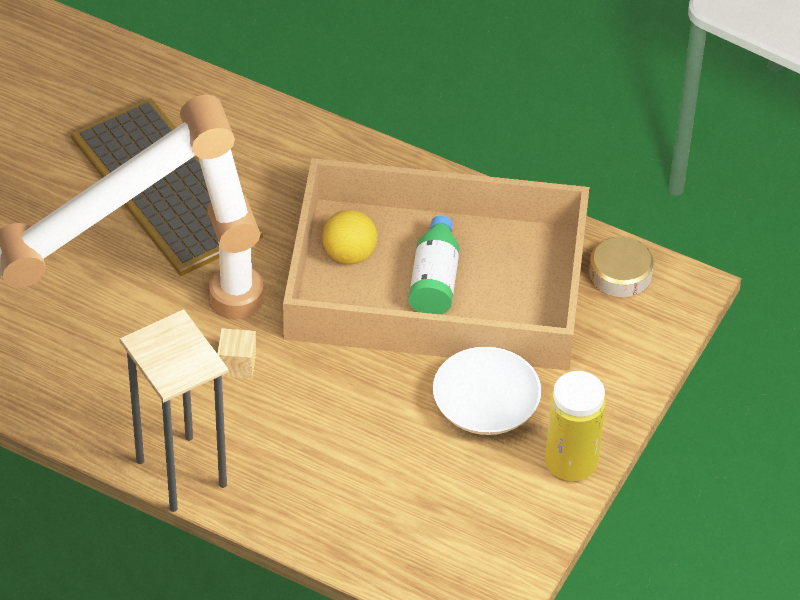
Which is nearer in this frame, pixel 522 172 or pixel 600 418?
pixel 600 418

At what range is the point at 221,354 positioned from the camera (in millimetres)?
3675

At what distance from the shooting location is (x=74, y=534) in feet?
15.230

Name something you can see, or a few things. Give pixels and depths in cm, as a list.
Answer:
- jar [575,426]: 351.5 cm
- keyboard [166,200]: 388.1 cm

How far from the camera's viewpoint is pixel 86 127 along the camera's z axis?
3969 mm

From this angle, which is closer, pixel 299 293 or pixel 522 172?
pixel 299 293

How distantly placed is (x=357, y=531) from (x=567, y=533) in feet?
0.866

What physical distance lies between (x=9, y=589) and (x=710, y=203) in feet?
4.818

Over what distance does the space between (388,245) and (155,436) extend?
1.454 feet

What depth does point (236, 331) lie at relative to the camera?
3700 mm

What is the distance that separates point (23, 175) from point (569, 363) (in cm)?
81.6

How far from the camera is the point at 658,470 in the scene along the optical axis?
474.8cm

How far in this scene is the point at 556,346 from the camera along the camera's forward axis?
369.0cm

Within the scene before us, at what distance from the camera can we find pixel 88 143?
12.944ft

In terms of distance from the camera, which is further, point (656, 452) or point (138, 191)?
point (656, 452)

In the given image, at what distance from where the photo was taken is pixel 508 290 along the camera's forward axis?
380.7 centimetres

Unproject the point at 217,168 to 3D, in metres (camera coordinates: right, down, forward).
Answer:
(-0.229, -0.165, 3.550)

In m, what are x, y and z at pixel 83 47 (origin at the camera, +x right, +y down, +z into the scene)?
(-0.457, -0.365, 4.088)
